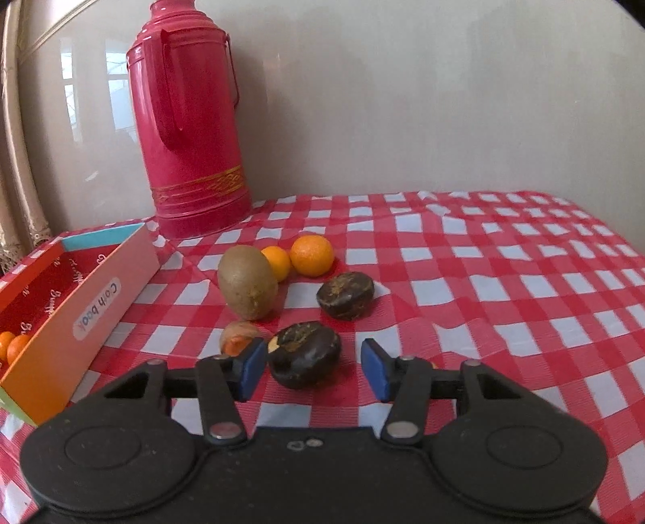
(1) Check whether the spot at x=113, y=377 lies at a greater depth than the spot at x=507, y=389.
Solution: yes
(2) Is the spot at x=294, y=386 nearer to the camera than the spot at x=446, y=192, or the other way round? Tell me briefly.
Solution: The spot at x=294, y=386.
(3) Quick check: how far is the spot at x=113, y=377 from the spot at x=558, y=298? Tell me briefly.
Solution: Estimated: 375mm.
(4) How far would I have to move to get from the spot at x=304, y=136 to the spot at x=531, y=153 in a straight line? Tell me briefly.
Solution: I get 412mm.
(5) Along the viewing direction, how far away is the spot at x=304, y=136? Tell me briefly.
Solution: Looks like 450mm.
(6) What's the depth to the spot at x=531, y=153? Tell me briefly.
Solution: Around 406mm.
